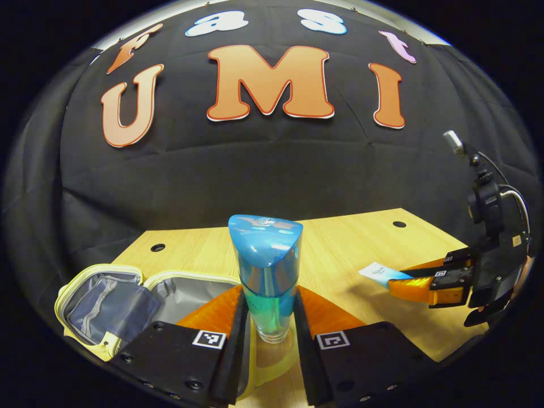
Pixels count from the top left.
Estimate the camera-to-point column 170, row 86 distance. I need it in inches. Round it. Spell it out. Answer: sixteen inches
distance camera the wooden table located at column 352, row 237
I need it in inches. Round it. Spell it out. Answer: twenty-two inches
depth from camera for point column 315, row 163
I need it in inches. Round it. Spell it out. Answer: twenty-four inches
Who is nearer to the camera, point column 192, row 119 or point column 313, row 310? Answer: point column 313, row 310
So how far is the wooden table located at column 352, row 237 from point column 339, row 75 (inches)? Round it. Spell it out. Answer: twenty-five inches
